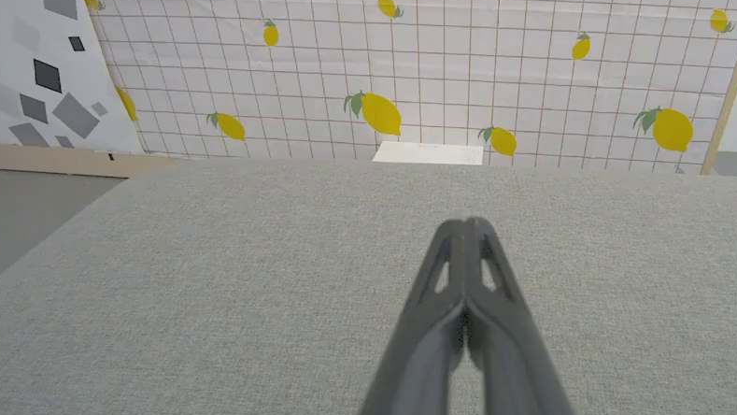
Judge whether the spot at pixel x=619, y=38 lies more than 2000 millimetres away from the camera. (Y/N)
N.
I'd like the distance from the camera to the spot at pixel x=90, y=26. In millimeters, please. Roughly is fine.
Roughly 1042 millimetres.
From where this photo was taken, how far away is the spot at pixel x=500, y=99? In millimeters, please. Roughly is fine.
Roughly 906 millimetres.
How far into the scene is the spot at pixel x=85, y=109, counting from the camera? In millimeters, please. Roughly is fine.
Roughly 1171 millimetres.
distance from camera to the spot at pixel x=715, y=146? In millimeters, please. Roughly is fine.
Roughly 833 millimetres.
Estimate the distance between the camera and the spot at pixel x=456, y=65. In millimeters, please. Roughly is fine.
Roughly 893 millimetres.
